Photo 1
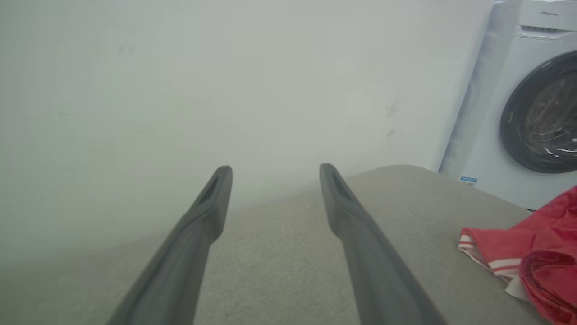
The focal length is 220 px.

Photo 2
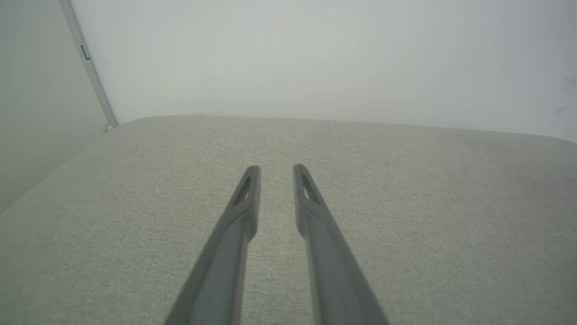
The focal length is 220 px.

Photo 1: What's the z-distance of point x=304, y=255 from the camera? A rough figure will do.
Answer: 283 millimetres
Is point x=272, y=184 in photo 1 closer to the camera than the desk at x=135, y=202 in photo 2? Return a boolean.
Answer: False
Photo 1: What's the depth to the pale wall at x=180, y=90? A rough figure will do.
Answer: 404 millimetres
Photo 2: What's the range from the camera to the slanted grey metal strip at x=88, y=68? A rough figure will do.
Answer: 583 millimetres
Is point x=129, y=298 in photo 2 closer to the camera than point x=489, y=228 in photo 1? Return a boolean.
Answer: True
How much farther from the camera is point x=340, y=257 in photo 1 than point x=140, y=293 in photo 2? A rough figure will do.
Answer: 103 millimetres
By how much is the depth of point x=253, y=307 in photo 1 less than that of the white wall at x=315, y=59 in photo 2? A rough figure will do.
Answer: 363 millimetres
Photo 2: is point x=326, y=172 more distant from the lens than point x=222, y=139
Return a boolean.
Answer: False
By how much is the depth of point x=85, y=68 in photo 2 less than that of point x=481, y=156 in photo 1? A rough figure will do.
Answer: 427 millimetres
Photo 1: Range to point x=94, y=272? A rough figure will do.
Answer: 257 millimetres
